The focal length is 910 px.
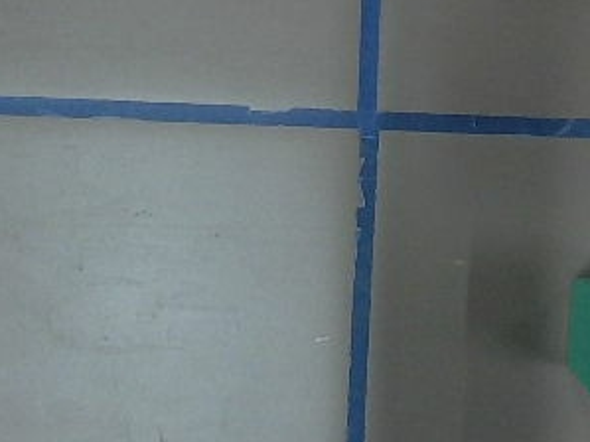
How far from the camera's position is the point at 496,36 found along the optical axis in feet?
1.543

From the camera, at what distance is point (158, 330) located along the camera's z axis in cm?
50.1

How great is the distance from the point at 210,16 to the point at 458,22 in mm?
129

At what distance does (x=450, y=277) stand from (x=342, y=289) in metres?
0.059

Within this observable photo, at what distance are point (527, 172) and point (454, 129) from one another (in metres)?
0.045

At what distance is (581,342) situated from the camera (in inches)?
18.50

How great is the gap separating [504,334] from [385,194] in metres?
0.100

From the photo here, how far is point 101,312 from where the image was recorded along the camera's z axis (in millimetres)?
500

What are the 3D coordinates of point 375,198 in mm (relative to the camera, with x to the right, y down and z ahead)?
(43, -12, 486)

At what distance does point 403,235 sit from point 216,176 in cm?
10.5

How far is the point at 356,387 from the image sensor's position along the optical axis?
0.502 meters

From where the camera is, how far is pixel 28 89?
483mm

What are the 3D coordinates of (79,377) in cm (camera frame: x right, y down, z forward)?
(-11.7, 8.5, 50.6)

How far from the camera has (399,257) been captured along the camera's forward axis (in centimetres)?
49.0

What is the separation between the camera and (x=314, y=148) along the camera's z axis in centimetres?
48.3

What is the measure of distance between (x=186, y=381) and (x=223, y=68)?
0.562ft

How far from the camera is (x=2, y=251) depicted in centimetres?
49.6

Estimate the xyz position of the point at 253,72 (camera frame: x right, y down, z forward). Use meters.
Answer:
(-0.022, -0.078, 0.477)

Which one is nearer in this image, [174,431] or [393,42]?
[393,42]

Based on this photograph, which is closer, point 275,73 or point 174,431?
point 275,73

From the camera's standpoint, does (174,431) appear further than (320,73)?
Yes
